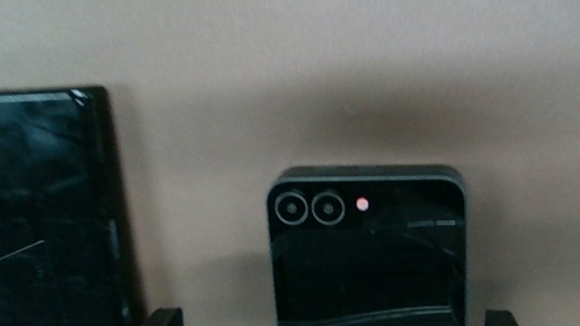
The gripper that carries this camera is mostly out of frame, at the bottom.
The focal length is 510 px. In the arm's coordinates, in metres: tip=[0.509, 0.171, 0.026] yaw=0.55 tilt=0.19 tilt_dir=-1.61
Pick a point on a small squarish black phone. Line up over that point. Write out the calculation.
Small squarish black phone: pixel (367, 241)
Spot straight below the gripper: (344, 285)
Gap right in the image ~ 0.009 m
Gap up in the image ~ 0.018 m
Image right, in the arm's axes = (cos(yaw), sin(yaw)) = (cos(0.55), sin(0.55)) = (0.853, 0.523)
Image up, in the arm's axes = (-sin(yaw), cos(yaw)) = (-0.523, 0.853)
Move = gap right * image right + gap up * image up = 0.009 * (0.853, 0.523) + 0.018 * (-0.523, 0.853) = (-0.002, 0.020) m
Goal = tip + move = (0.509, 0.171) + (-0.002, 0.020) = (0.507, 0.191) m
Distance to move = sqrt((-0.002)**2 + 0.020**2) = 0.02010 m
Already lined up (within 0.02 m)? 0.02010 >= 0.02, so no
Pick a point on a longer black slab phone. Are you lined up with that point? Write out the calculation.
Longer black slab phone: pixel (34, 209)
Spot straight below the gripper: (344, 285)
Gap right in the image ~ -0.119 m
Gap up in the image ~ 0.025 m
Image right, in the arm's axes = (cos(yaw), sin(yaw)) = (cos(0.55), sin(0.55)) = (0.853, 0.523)
Image up, in the arm's axes = (-sin(yaw), cos(yaw)) = (-0.523, 0.853)
Move = gap right * image right + gap up * image up = -0.119 * (0.853, 0.523) + 0.025 * (-0.523, 0.853) = (-0.115, -0.041) m
Goal = tip + move = (0.509, 0.171) + (-0.115, -0.041) = (0.394, 0.130) m
Distance to move = sqrt((-0.115)**2 + (-0.041)**2) = 0.122 m
Lined up (within 0.02 m)? 0.122 >= 0.02, so no
